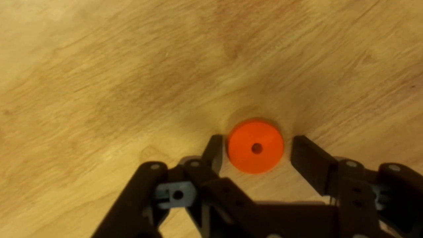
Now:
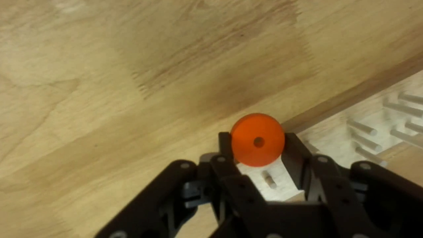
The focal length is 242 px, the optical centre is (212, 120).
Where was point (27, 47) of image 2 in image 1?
[186, 122]
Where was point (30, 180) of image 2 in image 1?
out of view
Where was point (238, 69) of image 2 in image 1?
[406, 124]
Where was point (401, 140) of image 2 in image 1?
out of view
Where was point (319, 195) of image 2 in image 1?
on the gripper
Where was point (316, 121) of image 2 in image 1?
out of view
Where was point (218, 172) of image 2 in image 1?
on the gripper
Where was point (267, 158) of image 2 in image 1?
moved
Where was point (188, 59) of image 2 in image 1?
[350, 118]
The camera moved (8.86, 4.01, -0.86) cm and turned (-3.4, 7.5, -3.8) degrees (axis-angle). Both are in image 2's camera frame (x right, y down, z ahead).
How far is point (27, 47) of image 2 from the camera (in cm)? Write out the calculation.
Same point in image 1: (186, 122)
Lens distortion: small
Without the rotation = (186, 122) rotated by (3.4, -7.5, 3.8) degrees = (154, 105)
Disparity in x = 154 - 27 = 127 px
Pixels from centre = 154 - 212 = -58 px
Depth = (focal length * move right - pixels from centre * move ahead) / disparity = (242 * 8.86 - (-58) * (-0.86)) / 127 = (2144.12 - 49.88) / 127 = 2094.24 / 127 = 16.5 cm
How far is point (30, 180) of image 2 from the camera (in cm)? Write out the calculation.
Same point in image 1: out of view, so can't triangulate
Depth by eye ~ 19.3 cm
